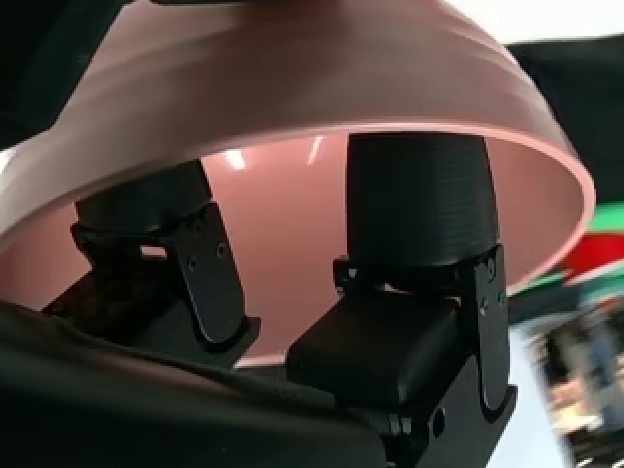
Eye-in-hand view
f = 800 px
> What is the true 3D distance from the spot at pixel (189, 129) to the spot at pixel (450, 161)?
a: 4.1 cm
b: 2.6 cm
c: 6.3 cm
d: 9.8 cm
a: 4.1 cm
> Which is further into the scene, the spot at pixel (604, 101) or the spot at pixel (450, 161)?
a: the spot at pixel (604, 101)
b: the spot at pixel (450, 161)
a: the spot at pixel (604, 101)
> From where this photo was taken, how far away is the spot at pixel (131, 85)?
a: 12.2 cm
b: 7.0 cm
a: 12.2 cm
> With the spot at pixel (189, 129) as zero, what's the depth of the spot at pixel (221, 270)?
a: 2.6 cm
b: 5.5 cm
a: 2.6 cm
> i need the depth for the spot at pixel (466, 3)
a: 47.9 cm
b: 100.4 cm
a: 47.9 cm
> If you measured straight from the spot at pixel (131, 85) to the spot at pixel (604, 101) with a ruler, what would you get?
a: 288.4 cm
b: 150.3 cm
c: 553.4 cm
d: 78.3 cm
d: 78.3 cm
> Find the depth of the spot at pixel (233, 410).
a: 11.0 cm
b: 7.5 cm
b: 7.5 cm
